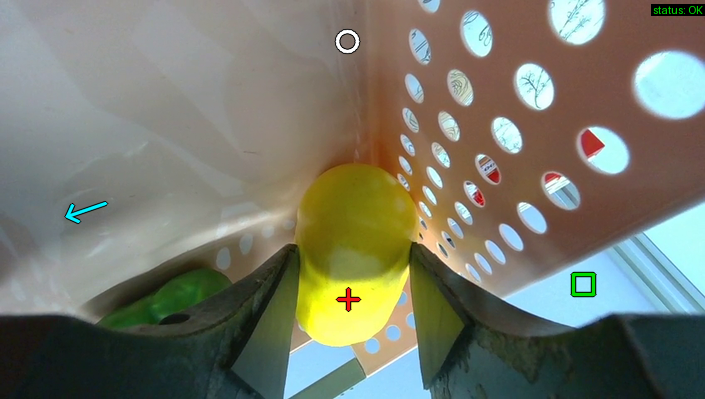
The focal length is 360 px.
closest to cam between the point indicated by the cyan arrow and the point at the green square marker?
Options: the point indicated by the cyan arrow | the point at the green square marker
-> the point indicated by the cyan arrow
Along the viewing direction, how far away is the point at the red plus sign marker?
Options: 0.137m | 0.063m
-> 0.137m
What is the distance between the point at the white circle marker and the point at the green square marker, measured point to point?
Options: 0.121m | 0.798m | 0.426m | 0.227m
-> 0.426m
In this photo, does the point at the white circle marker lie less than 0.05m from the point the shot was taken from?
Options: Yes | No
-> No
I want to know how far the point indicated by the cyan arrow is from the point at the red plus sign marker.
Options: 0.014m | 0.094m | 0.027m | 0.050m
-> 0.094m
